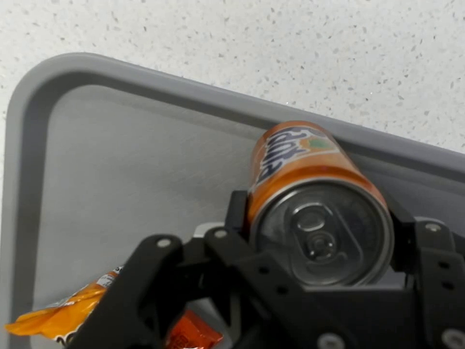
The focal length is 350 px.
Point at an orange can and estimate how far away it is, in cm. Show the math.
Position in the image: (318, 216)
Edges: (248, 203), (385, 203)
Size in pixels = 385 − 248 = 137 px
True size ≈ 5.3 cm
Distance from the camera = focal length × true size / size in pixels = 350 × 5.3 / 137 = 13.5 cm
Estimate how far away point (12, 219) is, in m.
0.254
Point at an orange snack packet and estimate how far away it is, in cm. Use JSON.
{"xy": [55, 321], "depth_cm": 23.2}
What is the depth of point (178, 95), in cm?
22.3
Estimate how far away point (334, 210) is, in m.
0.138
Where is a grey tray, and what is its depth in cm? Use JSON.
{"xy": [131, 138], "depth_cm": 24.7}
